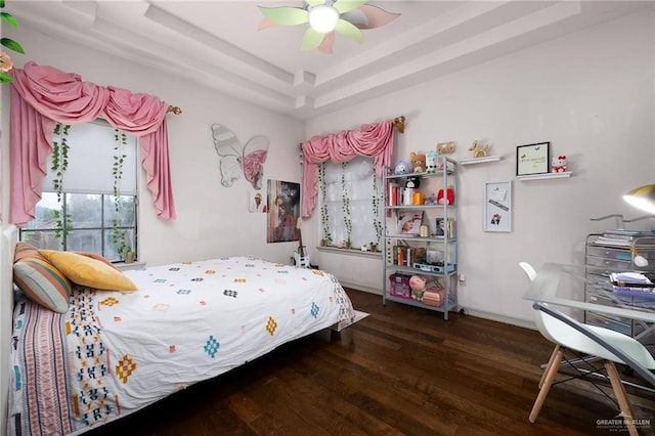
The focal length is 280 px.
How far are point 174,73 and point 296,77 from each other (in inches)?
57.4

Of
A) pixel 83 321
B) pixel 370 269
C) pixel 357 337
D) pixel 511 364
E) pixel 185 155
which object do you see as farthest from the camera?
pixel 370 269

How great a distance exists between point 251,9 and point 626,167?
3535 mm

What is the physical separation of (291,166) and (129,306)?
3.35m

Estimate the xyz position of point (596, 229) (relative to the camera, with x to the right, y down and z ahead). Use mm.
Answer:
(2389, 105, 2479)

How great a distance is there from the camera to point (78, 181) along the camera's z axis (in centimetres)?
269

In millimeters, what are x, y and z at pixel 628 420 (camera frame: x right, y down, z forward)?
(1440, 966, 1332)

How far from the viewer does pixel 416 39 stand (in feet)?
9.29

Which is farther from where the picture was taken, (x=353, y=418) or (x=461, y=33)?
(x=461, y=33)

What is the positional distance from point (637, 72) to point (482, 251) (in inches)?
77.1

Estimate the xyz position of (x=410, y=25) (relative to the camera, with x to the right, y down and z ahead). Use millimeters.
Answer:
(831, -1921, 2775)

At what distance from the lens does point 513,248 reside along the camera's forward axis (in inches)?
114

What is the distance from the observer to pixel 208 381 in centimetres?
198

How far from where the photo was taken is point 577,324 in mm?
1305

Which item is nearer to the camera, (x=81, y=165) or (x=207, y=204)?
(x=81, y=165)

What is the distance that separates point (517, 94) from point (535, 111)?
0.83 feet

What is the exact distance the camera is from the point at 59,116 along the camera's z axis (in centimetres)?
243

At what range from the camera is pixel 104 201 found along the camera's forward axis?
287cm

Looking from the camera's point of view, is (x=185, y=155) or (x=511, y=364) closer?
(x=511, y=364)

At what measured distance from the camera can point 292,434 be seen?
1.49m

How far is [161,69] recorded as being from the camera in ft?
10.3

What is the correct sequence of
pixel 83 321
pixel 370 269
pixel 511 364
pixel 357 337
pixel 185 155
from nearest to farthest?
pixel 83 321 < pixel 511 364 < pixel 357 337 < pixel 185 155 < pixel 370 269

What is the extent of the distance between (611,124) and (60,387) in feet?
13.6
